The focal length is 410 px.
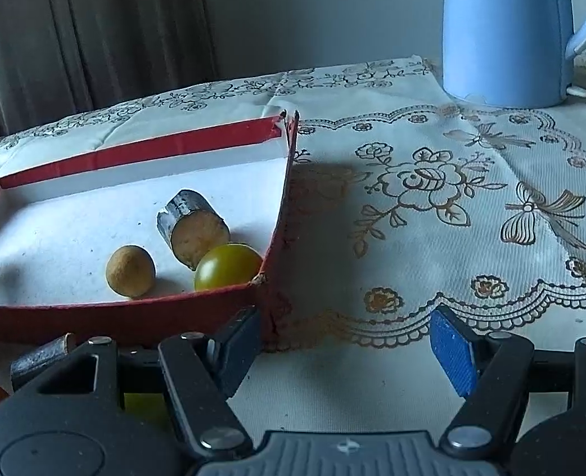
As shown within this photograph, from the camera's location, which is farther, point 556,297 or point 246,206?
point 246,206

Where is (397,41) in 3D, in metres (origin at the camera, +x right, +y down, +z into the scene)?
(0.274, -0.533, 1.033)

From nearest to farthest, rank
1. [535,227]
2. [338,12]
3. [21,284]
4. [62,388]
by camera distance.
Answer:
[62,388], [535,227], [21,284], [338,12]

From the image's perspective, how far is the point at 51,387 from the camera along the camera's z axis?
7.4 centimetres

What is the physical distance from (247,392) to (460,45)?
39.2cm

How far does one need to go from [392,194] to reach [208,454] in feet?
0.76

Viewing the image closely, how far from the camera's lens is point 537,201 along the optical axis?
23.1 centimetres

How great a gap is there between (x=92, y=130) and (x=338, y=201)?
42.3 cm

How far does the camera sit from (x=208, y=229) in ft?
0.74

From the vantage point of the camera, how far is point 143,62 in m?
1.13

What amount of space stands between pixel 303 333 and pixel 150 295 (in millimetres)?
91

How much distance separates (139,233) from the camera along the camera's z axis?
278 mm

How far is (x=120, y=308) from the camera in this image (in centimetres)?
16.9

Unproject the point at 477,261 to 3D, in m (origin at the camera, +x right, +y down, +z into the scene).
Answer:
(0.094, 0.013, 0.202)

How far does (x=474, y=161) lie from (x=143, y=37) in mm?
1152

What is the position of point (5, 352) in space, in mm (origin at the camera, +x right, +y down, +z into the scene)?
(-170, 68, 199)

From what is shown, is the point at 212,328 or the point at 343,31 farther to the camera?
the point at 343,31

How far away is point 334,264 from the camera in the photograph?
22.3cm

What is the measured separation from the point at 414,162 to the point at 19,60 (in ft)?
2.98

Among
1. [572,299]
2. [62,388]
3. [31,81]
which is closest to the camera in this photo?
[62,388]

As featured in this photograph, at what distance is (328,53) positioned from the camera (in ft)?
3.70

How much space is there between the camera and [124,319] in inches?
6.82
